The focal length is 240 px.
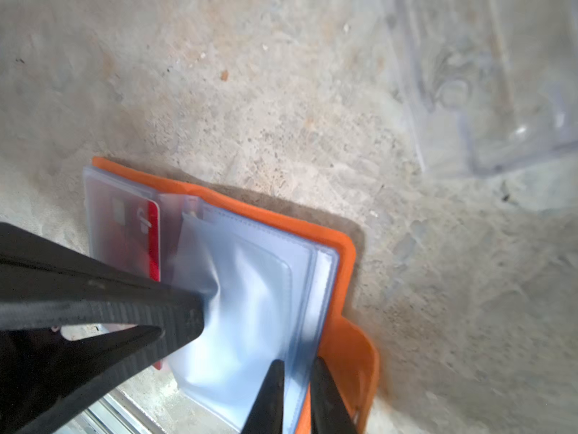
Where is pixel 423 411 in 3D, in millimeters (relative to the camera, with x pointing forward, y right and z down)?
(87, 52, 69)

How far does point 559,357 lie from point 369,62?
10.0 cm

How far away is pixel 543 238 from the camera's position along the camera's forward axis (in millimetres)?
66

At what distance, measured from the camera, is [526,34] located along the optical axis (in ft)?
0.204

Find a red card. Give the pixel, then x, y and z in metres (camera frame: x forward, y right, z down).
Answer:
(153, 241), at (0.111, -0.061, 0.010)

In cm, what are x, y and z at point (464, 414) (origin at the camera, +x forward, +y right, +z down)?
(8.1, 6.3, 6.6)

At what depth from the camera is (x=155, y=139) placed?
0.118 metres

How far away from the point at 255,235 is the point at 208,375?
0.241 ft

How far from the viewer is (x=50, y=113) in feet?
0.486

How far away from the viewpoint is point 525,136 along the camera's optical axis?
0.212ft

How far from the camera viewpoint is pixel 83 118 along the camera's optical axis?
0.137m

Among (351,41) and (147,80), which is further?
(147,80)

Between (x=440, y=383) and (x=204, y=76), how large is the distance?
142mm

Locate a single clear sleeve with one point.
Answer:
(244, 300)

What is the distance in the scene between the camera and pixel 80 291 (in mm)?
76

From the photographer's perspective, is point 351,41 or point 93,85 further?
point 93,85

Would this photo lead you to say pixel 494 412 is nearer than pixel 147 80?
Yes

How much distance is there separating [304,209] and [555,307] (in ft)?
0.264

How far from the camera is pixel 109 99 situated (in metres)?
0.126
